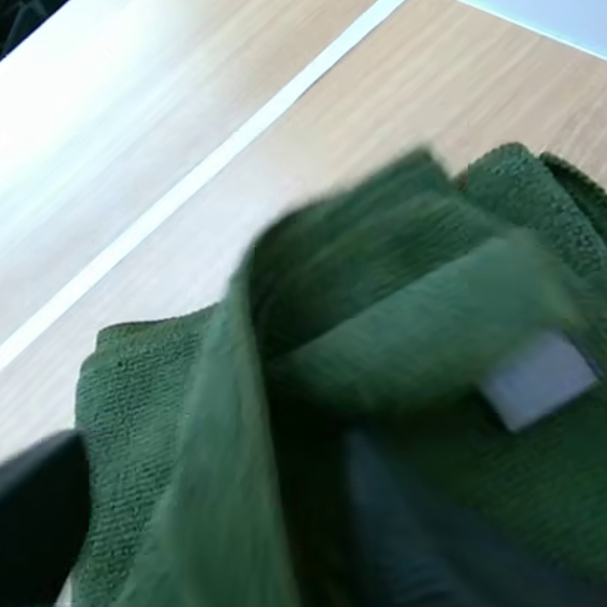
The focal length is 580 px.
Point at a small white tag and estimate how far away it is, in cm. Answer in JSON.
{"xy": [538, 378], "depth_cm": 13.1}
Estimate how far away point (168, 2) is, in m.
0.334
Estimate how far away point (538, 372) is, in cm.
13.0
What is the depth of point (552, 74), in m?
0.210
